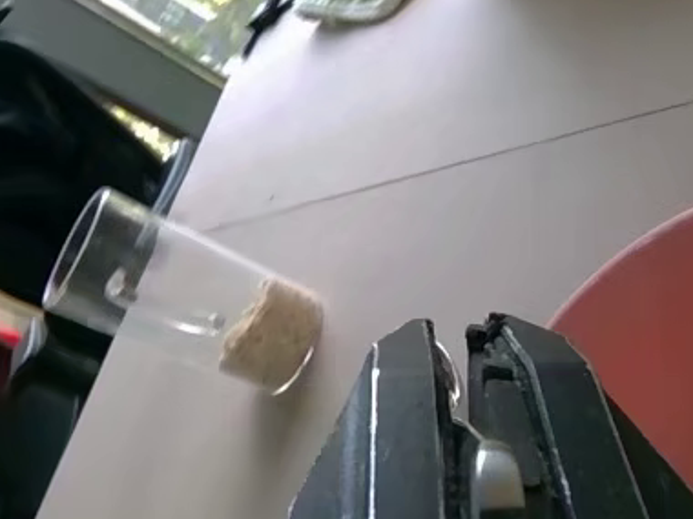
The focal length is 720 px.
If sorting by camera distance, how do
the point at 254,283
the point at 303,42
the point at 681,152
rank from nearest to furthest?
1. the point at 681,152
2. the point at 254,283
3. the point at 303,42

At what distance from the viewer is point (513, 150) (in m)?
0.315

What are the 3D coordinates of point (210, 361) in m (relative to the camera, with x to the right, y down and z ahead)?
(-0.070, 0.054, 0.380)

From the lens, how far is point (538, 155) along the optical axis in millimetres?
298

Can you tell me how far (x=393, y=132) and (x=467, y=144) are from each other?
84 millimetres

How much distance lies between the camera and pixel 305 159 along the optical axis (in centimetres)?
52.3

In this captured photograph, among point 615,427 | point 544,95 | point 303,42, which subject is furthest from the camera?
point 303,42

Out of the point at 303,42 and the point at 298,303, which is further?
the point at 303,42

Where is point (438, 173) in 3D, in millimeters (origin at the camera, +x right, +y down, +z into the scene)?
(47, -42, 359)

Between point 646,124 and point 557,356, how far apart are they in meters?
0.205

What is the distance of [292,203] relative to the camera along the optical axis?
0.501 m

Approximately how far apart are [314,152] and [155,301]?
0.200 metres

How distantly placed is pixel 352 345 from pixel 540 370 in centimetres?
28.2

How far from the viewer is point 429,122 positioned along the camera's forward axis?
1.284ft

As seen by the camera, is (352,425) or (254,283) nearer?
(352,425)

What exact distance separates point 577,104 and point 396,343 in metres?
0.238

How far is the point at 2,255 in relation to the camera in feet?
2.859

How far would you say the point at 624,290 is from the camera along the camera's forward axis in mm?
158

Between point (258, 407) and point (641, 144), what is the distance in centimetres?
26.0

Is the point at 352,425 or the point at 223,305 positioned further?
the point at 223,305

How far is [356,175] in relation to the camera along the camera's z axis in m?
0.435

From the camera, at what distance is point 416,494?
0.199ft

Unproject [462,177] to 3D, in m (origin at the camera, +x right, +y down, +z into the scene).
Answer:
(0.055, -0.038, 0.340)
